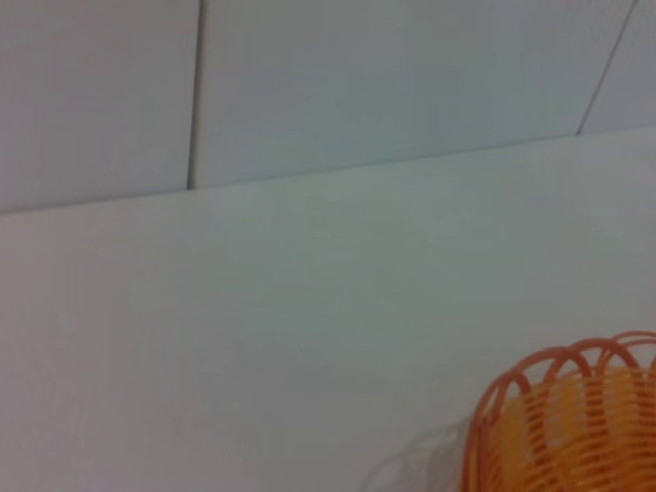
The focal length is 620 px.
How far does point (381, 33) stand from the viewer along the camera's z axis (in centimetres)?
39.3

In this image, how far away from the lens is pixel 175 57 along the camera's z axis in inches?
12.89

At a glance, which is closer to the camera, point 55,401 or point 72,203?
point 55,401

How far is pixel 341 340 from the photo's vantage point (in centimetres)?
28.8

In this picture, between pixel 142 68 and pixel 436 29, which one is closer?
pixel 142 68

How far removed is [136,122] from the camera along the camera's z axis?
0.338 m

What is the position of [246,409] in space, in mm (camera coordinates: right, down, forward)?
(-29, 63, 245)

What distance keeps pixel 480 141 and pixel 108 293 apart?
0.346 metres

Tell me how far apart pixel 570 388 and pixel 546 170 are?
1.038 ft

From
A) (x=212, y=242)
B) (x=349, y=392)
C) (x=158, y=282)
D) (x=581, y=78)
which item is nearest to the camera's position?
(x=349, y=392)

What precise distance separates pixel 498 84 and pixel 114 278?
0.335 metres

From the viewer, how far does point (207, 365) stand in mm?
260

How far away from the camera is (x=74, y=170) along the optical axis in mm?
336

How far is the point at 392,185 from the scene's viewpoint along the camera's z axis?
0.432 metres

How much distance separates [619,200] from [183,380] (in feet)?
1.227

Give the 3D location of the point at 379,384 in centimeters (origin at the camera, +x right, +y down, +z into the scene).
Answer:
(2.5, 5.9, 27.0)

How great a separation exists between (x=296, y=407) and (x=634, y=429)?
0.127 m

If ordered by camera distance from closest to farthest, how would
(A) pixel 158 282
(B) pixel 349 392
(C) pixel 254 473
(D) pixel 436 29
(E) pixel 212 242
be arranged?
(C) pixel 254 473, (B) pixel 349 392, (A) pixel 158 282, (E) pixel 212 242, (D) pixel 436 29

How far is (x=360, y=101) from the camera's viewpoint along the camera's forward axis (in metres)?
0.418

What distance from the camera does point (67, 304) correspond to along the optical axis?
0.275m

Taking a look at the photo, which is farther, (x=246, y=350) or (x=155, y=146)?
(x=155, y=146)

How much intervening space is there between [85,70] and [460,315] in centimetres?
22.3

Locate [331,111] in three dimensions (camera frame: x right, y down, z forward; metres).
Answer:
(0.007, -0.090, 0.408)
